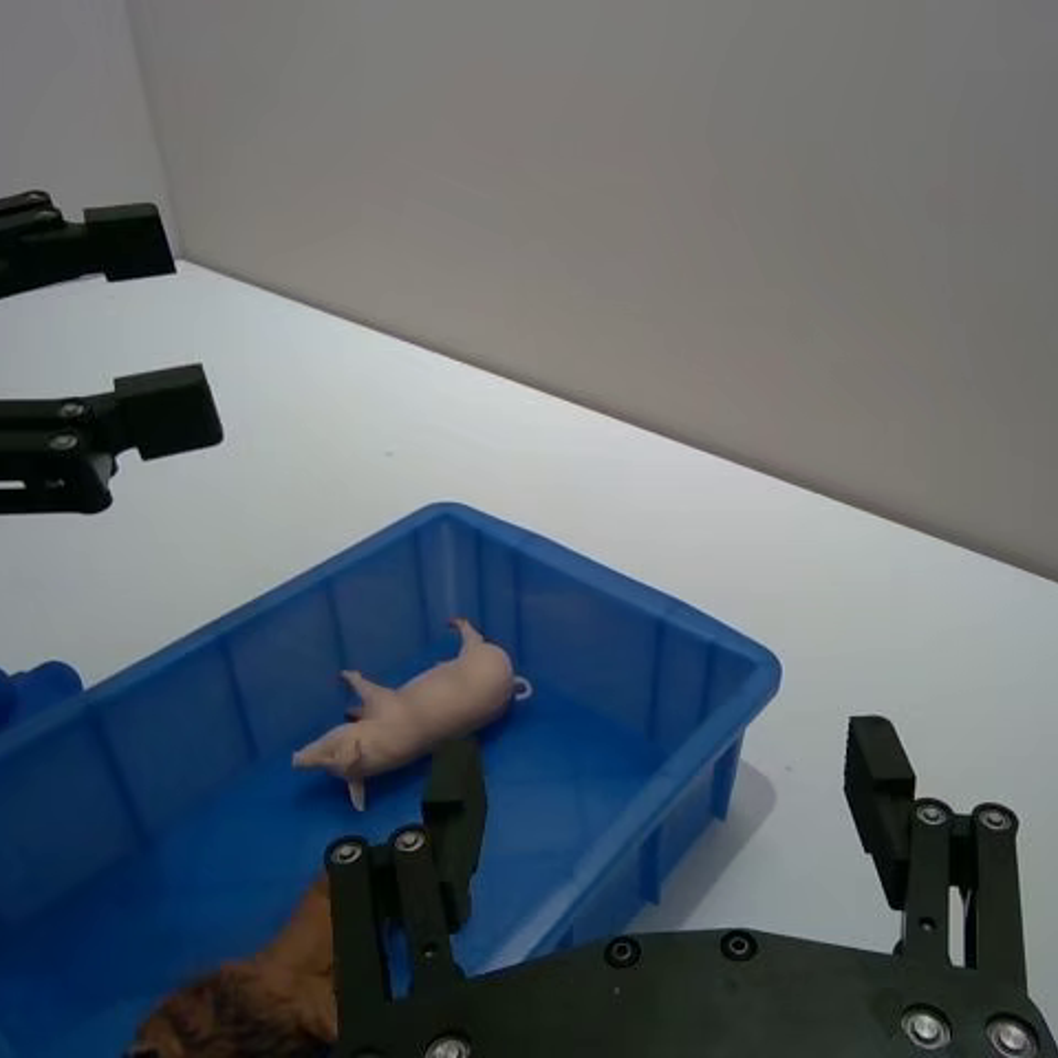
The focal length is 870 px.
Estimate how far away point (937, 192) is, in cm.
44.7
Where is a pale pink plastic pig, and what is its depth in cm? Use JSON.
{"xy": [463, 693], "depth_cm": 35.4}
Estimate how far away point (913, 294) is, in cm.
47.7
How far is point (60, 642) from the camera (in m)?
0.416
